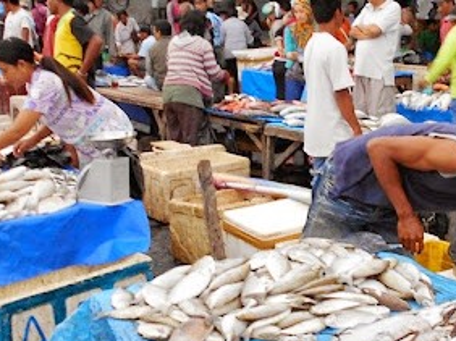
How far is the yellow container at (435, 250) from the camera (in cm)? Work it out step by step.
Opposite edges: (421, 249), (453, 266)
True span: about 23.4 cm
Apparent span = sqrt((453 - 421)^2 + (266 - 249)^2) = 36 px
Focal length: about 820 px
Distance = focal length * true span / apparent span = 820 * 23.4 / 36 = 533.0 cm
